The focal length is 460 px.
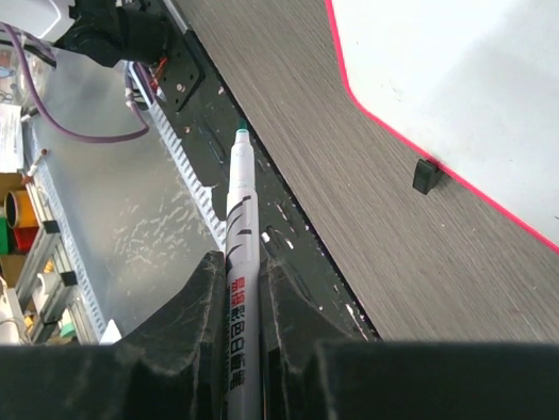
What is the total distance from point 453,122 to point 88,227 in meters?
0.663

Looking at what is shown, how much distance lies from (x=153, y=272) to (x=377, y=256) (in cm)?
36.0

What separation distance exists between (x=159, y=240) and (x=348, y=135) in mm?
333

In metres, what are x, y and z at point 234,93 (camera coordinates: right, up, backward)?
(-0.051, 0.132, -0.519)

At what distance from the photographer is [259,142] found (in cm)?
50.3

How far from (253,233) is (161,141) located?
51.6 cm

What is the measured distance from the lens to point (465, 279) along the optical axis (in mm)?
362

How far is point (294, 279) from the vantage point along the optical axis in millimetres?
478

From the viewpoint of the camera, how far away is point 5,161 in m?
0.975

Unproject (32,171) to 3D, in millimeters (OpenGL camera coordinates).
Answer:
(-520, 82, -938)

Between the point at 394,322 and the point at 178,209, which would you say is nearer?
the point at 394,322

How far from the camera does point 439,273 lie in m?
0.376

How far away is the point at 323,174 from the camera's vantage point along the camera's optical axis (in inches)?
17.56

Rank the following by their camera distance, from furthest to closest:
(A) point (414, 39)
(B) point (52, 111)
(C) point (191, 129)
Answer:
(B) point (52, 111), (C) point (191, 129), (A) point (414, 39)

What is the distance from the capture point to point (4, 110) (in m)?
0.975

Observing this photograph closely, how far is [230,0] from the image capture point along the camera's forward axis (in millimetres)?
514

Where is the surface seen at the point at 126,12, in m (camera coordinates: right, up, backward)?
(-0.182, 0.235, -0.536)

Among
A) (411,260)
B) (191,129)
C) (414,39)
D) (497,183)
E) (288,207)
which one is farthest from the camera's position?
(191,129)

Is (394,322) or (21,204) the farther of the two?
(21,204)

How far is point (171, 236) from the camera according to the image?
614 millimetres

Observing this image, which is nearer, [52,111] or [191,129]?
[191,129]

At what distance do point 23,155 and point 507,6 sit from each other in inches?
39.82

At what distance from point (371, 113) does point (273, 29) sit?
154 millimetres
